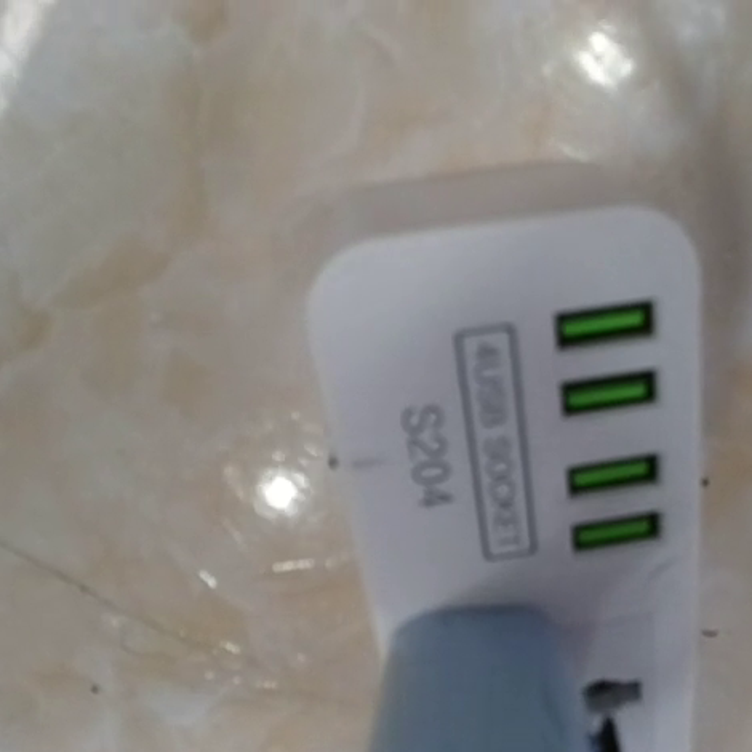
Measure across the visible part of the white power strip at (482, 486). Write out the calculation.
True size: about 4.3 cm
Endpoints: (348, 486), (698, 486)
Size in the image = 698 - 348 = 350 px
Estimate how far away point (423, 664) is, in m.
0.093
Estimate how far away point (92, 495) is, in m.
0.127
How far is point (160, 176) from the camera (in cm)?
10.7
